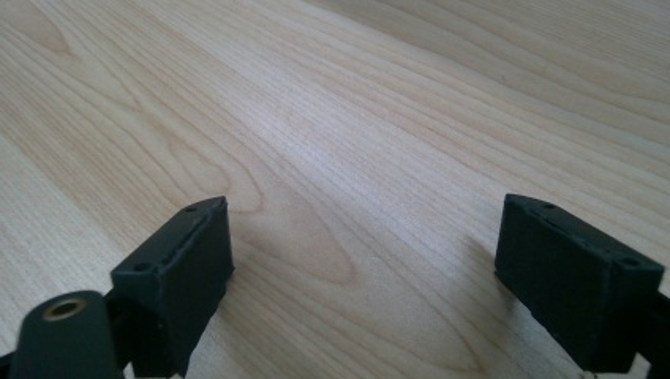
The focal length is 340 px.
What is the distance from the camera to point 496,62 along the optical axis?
14.4cm

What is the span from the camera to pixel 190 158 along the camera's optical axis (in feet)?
0.394

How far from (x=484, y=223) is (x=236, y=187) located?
0.266 ft

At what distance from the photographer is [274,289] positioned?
3.87 inches

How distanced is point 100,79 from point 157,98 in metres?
0.028

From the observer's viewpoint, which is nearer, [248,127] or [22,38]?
[248,127]

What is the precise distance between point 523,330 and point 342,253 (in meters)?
0.054

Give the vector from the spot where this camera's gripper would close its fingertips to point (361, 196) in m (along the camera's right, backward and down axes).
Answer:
(0.000, -0.001, -0.004)

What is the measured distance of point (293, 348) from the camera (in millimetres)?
91

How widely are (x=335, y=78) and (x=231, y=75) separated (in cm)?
4.3

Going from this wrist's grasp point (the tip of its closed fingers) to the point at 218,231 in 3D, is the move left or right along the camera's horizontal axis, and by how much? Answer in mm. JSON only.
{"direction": "left", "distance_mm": 36}

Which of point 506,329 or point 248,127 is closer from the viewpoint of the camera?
point 506,329

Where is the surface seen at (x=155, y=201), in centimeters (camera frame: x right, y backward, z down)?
(-5.8, -11.2, 0.4)

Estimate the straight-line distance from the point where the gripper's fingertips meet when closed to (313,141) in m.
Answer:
0.031

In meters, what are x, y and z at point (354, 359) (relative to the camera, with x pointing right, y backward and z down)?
(0.005, -0.089, 0.044)

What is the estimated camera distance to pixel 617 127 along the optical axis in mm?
127

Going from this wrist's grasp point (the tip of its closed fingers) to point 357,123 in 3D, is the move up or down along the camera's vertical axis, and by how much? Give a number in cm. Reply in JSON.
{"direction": "up", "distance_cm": 3.1}

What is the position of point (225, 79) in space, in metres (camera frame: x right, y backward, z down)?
(-0.044, -0.139, -0.044)

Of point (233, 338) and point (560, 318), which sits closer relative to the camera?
point (560, 318)

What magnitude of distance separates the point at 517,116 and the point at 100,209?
0.151m

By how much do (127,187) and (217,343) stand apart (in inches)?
2.41

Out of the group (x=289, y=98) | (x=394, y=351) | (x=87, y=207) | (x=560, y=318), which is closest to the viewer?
(x=560, y=318)

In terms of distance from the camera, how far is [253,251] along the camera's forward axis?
104mm

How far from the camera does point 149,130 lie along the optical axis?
12.6 cm

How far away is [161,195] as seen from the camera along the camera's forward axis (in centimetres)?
11.3

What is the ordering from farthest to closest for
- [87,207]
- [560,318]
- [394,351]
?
1. [87,207]
2. [394,351]
3. [560,318]

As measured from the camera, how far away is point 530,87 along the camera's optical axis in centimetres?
13.7
